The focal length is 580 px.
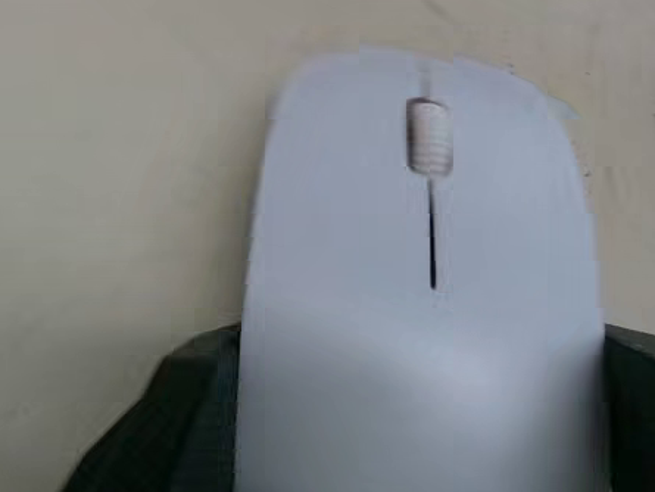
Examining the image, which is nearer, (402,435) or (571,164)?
(402,435)

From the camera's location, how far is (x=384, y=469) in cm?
7.7

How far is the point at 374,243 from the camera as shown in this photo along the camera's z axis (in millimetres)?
92

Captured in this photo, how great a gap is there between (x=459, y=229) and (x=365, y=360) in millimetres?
28

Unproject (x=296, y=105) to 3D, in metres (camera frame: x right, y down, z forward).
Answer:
(-0.006, -0.026, 0.111)

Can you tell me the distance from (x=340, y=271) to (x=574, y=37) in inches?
4.01

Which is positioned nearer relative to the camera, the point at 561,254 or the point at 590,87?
the point at 561,254

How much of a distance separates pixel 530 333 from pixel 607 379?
0.01 metres

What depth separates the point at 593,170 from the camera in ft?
0.43

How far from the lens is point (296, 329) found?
84mm

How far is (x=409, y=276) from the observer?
9.0cm

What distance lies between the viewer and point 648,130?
13.8 cm

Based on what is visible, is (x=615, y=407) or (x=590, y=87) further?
(x=590, y=87)

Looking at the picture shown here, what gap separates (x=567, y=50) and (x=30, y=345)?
0.449 feet

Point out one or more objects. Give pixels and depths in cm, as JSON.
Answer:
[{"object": "mouse", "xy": [426, 374], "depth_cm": 8.1}]

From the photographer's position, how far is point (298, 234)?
0.305ft

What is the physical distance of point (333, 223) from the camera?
94 mm

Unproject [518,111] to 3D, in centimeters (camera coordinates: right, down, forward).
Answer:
(3.9, -2.7, 11.8)
